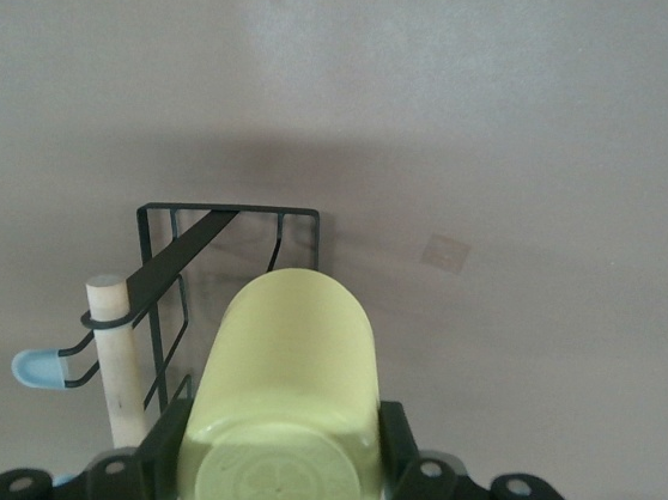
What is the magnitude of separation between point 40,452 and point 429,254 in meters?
0.405

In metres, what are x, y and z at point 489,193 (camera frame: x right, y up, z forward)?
(0.106, 0.039, 0.319)

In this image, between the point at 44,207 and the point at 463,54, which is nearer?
the point at 463,54

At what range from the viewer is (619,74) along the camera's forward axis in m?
0.291

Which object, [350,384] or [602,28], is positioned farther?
[602,28]

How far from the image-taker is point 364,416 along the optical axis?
0.423ft

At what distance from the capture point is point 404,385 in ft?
1.223

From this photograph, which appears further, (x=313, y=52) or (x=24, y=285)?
(x=24, y=285)

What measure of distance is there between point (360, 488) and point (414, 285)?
0.755ft

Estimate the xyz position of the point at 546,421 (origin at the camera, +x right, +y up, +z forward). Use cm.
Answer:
(17.1, -13.8, 37.4)

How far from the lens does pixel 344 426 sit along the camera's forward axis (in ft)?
0.401

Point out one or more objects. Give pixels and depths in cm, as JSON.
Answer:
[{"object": "handle", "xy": [115, 361], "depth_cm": 17.3}, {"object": "yellow cup", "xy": [287, 397], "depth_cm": 12.3}]

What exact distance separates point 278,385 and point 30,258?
1.068 feet

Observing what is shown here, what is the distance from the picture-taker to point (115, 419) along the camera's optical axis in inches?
7.27

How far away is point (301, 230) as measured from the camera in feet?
1.099

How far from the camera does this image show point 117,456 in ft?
0.382

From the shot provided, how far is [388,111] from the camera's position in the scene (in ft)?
1.006

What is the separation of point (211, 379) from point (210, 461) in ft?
0.090
